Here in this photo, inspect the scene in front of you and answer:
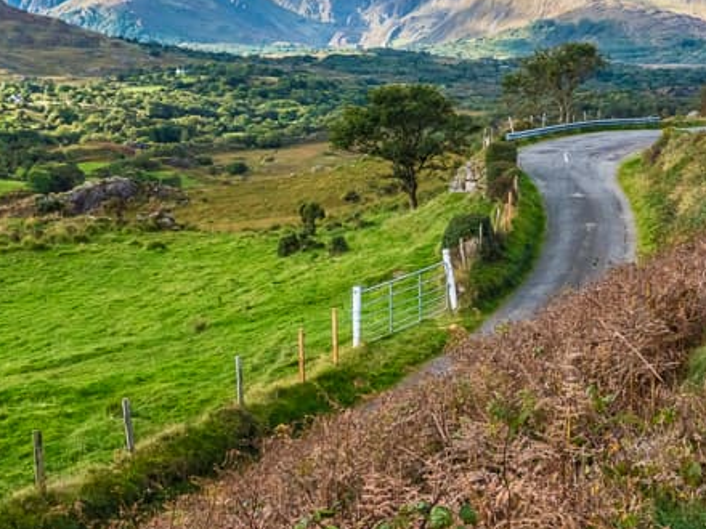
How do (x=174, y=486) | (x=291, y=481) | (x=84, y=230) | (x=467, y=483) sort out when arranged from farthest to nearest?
(x=84, y=230) → (x=174, y=486) → (x=291, y=481) → (x=467, y=483)

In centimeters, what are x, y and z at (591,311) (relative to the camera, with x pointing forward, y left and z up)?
(1125, -332, -61)

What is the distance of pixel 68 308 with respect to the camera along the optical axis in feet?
111

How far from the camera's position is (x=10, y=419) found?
782 inches

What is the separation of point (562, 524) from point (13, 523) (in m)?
11.7

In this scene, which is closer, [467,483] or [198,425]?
[467,483]

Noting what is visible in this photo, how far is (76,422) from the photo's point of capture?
19606 mm

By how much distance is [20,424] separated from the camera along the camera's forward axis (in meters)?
19.6

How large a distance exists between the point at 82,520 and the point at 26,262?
107 feet

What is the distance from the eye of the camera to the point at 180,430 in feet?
54.8

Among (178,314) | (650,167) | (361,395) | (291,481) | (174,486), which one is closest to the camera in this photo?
(291,481)

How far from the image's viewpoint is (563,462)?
6943 mm

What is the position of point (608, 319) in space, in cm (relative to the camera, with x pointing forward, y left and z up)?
(1028, -325, -66)

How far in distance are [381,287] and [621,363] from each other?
46.3 ft

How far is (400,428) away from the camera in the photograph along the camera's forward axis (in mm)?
9016

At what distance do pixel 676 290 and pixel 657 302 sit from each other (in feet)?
1.68

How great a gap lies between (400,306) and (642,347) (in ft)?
51.2

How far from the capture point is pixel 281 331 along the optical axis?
1008 inches

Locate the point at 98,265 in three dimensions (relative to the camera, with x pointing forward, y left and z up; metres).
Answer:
(41.83, 14.90, -0.02)

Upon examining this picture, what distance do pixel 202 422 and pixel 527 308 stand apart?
1133 centimetres

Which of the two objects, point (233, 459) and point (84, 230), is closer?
point (233, 459)

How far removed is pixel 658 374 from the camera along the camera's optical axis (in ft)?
29.9

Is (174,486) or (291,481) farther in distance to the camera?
(174,486)
